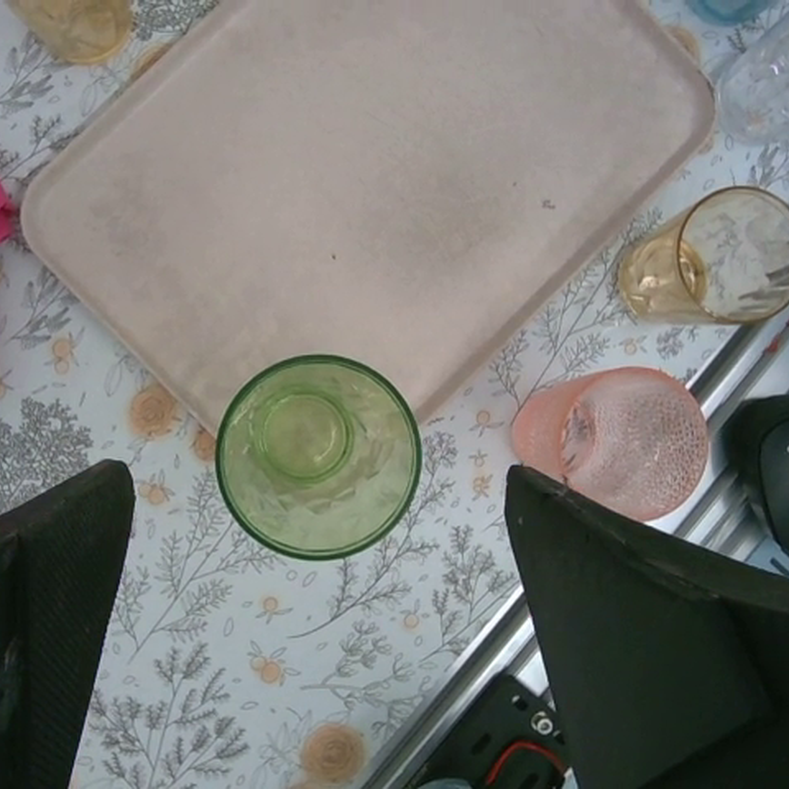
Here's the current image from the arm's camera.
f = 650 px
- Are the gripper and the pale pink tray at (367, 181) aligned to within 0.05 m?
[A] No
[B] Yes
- A
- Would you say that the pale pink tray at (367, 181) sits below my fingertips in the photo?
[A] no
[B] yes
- A
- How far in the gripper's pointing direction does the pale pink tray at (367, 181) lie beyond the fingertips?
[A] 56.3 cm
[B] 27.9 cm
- B
